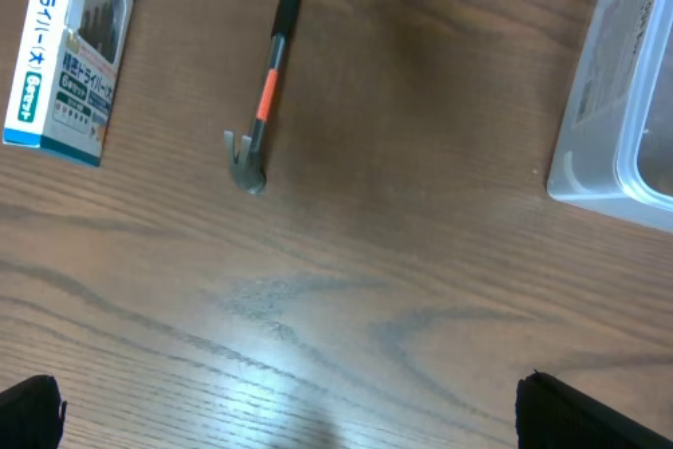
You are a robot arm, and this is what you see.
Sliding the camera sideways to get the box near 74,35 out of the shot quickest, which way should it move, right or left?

right

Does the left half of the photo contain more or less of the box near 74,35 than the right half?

more

